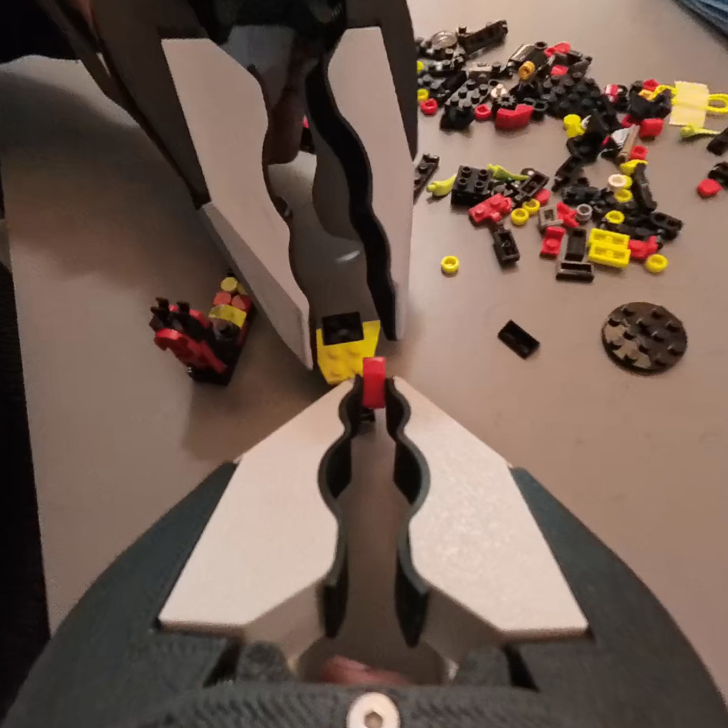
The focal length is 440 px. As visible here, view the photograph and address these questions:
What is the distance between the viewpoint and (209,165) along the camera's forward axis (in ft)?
0.460

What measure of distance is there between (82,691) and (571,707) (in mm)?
62

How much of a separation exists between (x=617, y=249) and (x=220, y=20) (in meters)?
0.169

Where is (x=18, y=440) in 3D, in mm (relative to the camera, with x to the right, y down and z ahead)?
(-148, 35, 190)

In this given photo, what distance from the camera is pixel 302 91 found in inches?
7.23

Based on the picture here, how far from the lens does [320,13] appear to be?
15.1 cm

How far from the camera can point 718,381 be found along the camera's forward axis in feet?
0.551

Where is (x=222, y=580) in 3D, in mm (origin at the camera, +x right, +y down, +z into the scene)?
(-22, 35, 66)

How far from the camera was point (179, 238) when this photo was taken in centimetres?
23.2

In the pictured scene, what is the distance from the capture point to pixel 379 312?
0.592ft

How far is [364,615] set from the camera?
13.8 centimetres

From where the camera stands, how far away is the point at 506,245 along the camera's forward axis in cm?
20.4

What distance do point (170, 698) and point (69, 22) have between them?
0.250 meters

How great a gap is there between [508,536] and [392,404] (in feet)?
0.183

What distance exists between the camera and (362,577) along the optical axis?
144 millimetres

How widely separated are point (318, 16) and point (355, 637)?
197 mm

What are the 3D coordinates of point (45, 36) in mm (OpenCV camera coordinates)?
(-166, -168, 261)
